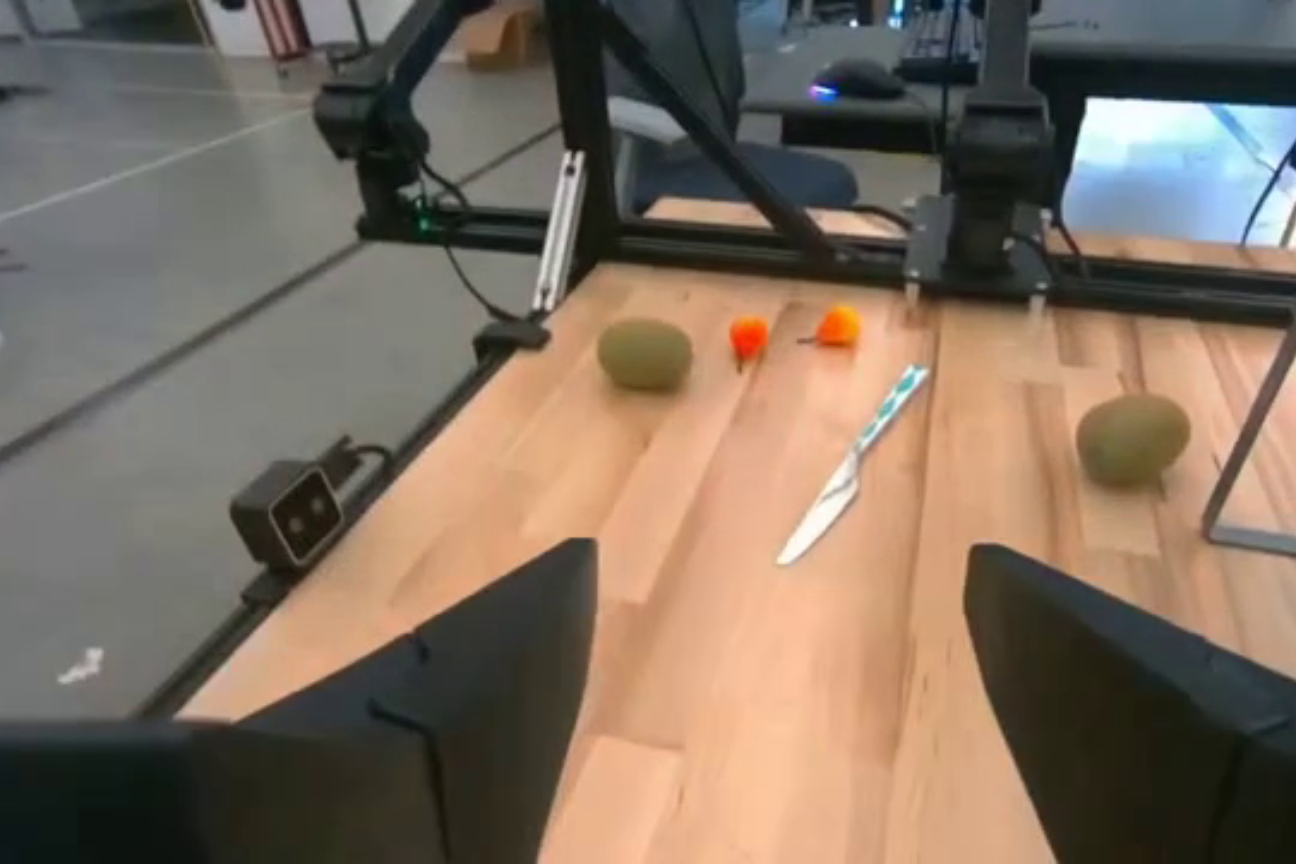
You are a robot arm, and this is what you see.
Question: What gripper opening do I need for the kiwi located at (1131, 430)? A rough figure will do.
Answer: Approximately 6cm.

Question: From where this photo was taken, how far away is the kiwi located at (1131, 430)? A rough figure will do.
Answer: Approximately 47cm.

